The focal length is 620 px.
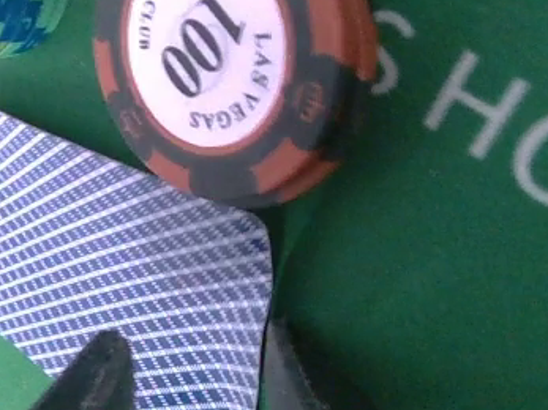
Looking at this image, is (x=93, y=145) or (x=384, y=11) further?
(x=93, y=145)

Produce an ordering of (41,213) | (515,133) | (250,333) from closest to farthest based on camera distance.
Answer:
(515,133), (250,333), (41,213)

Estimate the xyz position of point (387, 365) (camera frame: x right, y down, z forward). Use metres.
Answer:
(0.015, 0.022, 0.090)

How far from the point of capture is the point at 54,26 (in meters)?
0.108

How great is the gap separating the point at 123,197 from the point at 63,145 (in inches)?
0.68

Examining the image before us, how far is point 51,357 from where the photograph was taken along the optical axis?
0.445 feet

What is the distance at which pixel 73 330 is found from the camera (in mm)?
127

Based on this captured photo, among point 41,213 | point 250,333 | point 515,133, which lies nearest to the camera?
point 515,133

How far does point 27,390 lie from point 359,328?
0.099 metres

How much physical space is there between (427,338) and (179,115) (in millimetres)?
44

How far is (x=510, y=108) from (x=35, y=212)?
9.2 centimetres

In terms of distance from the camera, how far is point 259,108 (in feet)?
0.239

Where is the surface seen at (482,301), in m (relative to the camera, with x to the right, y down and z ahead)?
(0.025, 0.012, 0.079)

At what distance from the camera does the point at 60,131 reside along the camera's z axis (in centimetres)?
11.6

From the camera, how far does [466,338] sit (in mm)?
82

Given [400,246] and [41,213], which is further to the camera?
[41,213]

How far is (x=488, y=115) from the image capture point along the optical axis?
0.072 meters

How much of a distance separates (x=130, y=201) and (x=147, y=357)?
30mm

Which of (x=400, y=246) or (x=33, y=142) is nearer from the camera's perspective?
(x=400, y=246)

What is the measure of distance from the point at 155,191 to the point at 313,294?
1.20 inches

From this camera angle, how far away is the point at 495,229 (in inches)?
2.99

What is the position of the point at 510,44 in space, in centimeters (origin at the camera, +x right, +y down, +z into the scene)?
(2.6, -1.7, 6.9)

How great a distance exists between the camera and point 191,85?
0.254ft
